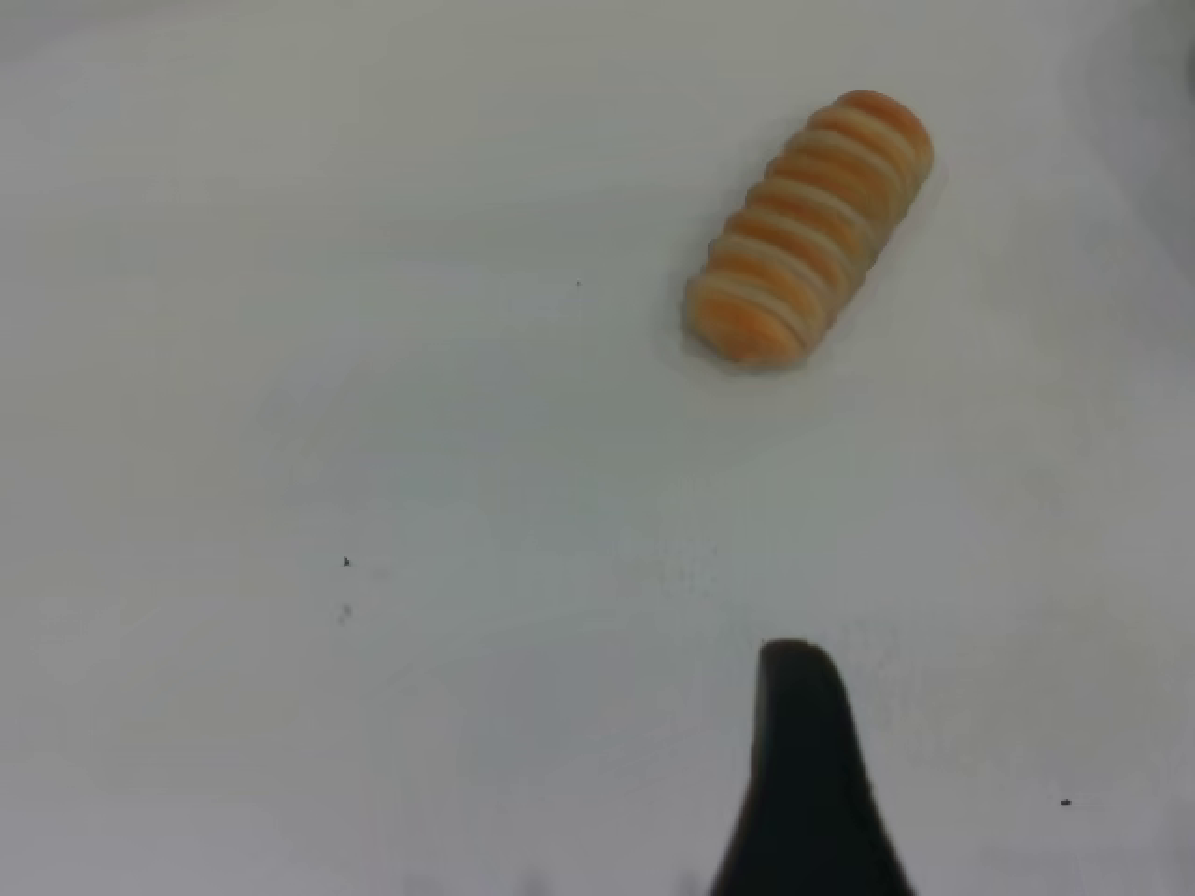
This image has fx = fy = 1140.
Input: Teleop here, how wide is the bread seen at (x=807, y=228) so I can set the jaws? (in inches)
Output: 2.5
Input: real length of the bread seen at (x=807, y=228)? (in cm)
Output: 14.4
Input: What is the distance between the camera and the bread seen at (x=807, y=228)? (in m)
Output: 0.490
